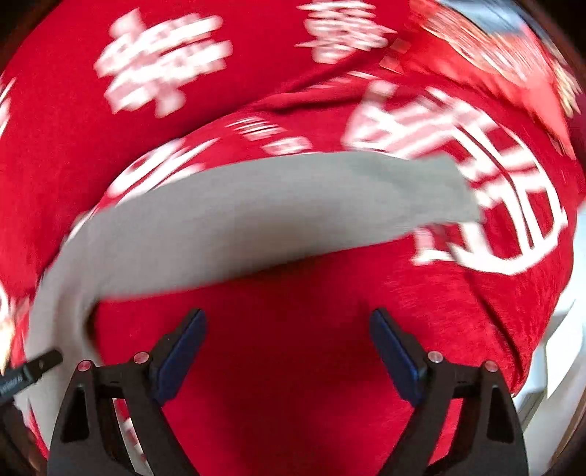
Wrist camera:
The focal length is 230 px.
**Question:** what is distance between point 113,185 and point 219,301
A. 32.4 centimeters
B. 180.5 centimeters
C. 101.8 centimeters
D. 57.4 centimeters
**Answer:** A

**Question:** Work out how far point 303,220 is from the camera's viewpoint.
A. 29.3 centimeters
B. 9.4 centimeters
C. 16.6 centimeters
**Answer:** C

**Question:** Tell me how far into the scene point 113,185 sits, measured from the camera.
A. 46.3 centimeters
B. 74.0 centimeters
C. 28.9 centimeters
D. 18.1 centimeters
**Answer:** C

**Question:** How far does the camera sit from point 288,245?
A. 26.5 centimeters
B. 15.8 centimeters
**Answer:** B

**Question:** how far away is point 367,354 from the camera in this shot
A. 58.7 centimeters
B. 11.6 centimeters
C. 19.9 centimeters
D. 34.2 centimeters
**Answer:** B

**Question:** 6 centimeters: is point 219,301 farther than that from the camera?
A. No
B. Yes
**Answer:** B

